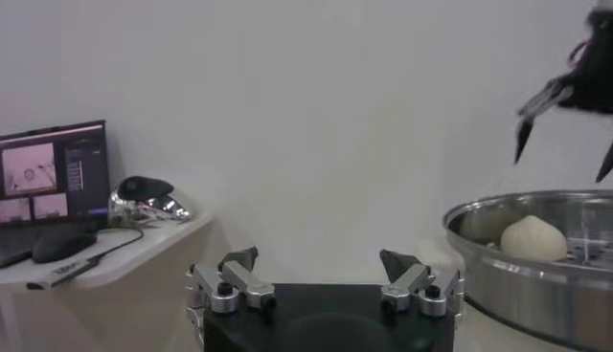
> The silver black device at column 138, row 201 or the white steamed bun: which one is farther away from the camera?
The silver black device
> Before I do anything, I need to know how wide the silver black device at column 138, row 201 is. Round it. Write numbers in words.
Ten centimetres
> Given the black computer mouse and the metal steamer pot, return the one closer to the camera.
The metal steamer pot
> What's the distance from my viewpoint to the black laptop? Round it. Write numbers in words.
Seventy-nine centimetres
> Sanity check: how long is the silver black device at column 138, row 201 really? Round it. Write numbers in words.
Seventeen centimetres
